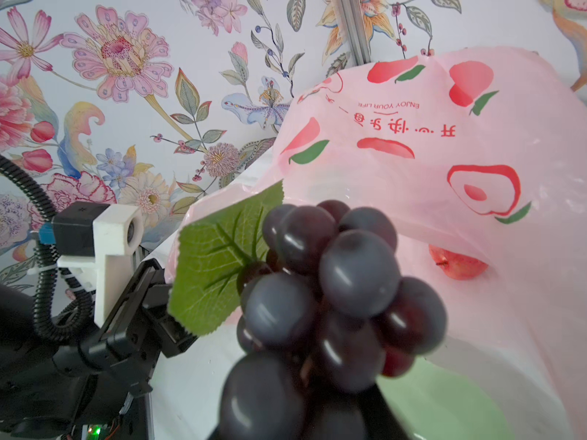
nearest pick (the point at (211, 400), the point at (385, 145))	point at (385, 145)
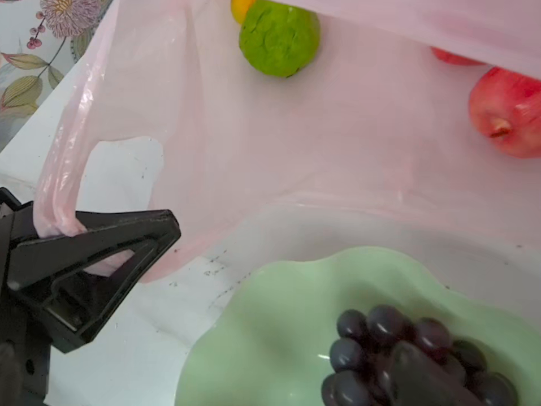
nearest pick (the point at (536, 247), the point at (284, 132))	point at (536, 247)
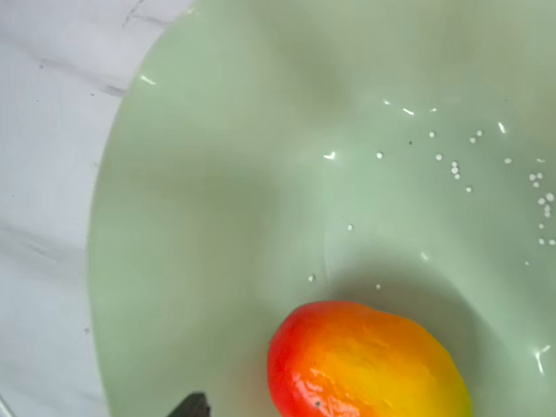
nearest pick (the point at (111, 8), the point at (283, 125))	point at (283, 125)
